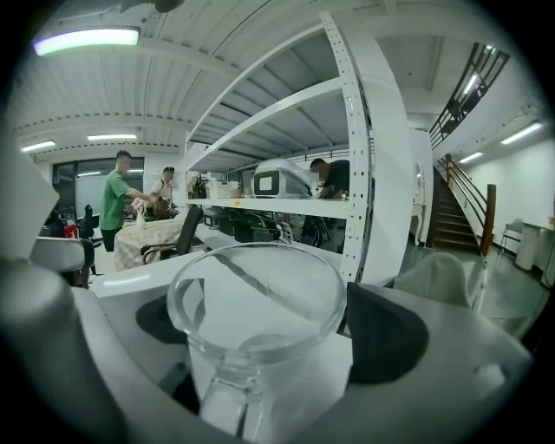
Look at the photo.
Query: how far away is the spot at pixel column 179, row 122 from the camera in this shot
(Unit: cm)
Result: 220.9 cm
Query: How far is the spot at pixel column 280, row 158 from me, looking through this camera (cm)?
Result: 119.7 cm
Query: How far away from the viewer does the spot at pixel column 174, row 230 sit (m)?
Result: 1.206 m
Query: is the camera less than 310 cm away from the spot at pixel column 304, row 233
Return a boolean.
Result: True
